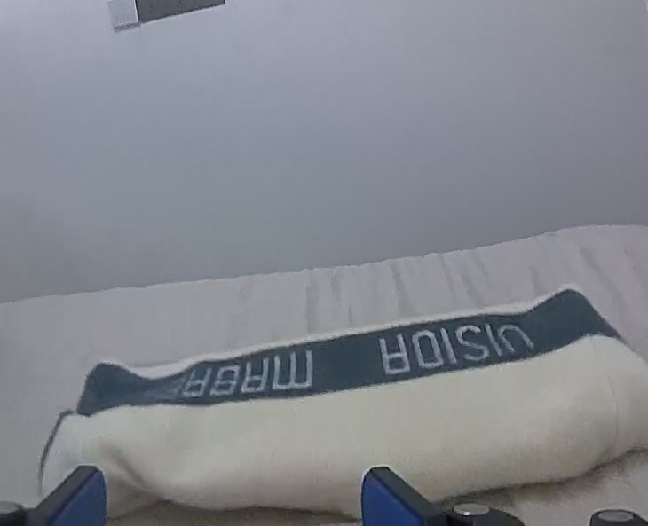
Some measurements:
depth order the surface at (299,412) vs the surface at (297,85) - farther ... surface at (297,85)
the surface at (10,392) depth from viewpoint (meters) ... 0.7
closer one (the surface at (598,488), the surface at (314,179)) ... surface at (598,488)
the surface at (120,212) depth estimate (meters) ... 2.0
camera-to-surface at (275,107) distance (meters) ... 1.9
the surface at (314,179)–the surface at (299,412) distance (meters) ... 1.5
